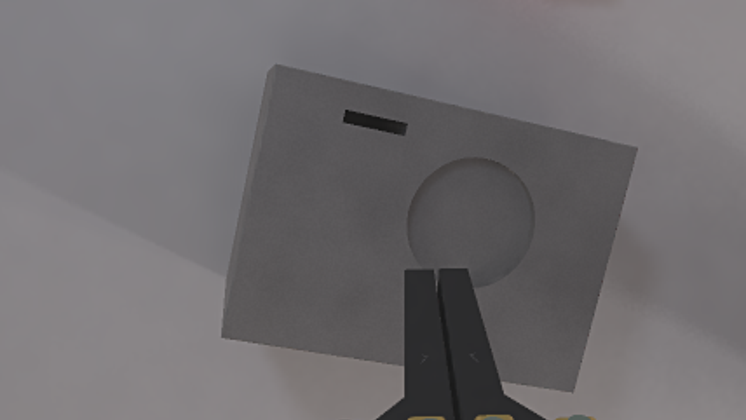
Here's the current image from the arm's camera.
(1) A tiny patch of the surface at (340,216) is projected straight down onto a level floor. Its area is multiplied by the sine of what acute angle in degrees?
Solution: 90
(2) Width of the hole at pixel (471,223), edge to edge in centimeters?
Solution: 4.5
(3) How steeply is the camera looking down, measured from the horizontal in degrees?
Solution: 77
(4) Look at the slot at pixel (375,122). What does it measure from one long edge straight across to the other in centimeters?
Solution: 0.4
